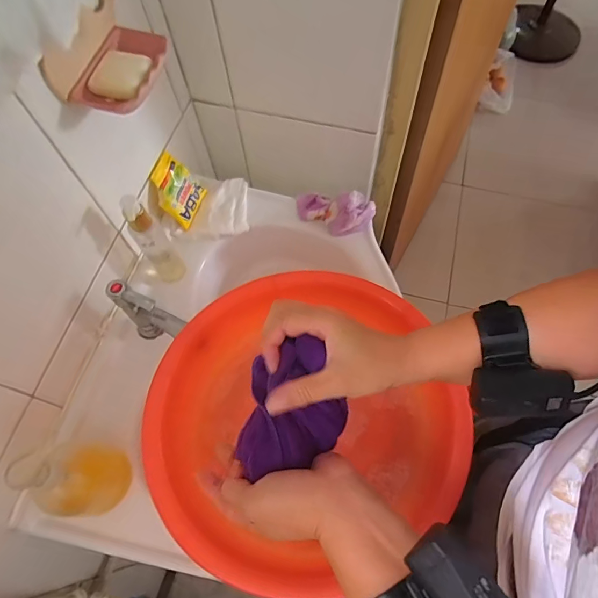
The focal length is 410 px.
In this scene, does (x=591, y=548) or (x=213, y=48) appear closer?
(x=591, y=548)

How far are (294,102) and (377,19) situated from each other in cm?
18.0

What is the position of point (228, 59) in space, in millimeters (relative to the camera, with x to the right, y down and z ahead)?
(-106, -370, 680)

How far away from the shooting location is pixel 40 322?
1.765 feet

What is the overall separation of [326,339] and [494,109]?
1858mm

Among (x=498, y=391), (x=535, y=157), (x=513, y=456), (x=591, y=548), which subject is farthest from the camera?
(x=535, y=157)

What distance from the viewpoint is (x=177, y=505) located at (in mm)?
424

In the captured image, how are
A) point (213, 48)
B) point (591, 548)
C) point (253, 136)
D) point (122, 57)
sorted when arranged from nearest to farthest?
point (591, 548), point (122, 57), point (213, 48), point (253, 136)

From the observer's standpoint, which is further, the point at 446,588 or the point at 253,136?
the point at 253,136

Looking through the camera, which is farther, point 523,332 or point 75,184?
point 75,184

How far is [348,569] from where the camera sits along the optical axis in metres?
0.258

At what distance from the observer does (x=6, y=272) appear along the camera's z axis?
0.479 meters

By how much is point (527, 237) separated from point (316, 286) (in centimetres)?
158.8

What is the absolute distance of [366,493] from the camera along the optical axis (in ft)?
0.935

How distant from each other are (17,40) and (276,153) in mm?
455

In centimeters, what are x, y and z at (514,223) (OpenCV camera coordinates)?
(92.9, -32.2, 172.1)

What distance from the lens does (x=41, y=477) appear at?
43.9 centimetres

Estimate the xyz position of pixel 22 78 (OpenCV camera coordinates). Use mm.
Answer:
(-263, -210, 437)

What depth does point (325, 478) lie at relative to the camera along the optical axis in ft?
0.957

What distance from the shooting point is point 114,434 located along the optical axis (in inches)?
24.40

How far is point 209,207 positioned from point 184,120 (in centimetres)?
16.1

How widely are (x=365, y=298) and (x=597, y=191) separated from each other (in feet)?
4.992

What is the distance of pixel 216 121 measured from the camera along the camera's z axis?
77.6 centimetres
